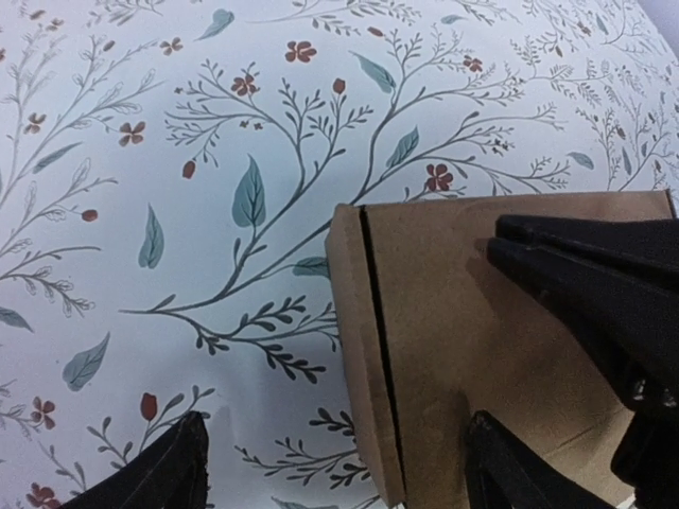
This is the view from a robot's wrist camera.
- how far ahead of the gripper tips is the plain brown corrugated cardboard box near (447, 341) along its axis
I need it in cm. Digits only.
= 1.6
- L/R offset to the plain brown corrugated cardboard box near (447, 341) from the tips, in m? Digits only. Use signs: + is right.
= +0.031
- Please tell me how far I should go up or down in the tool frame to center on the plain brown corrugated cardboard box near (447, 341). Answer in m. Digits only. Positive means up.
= +0.021
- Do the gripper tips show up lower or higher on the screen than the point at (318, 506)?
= higher
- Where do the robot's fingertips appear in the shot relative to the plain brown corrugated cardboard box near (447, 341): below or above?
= below
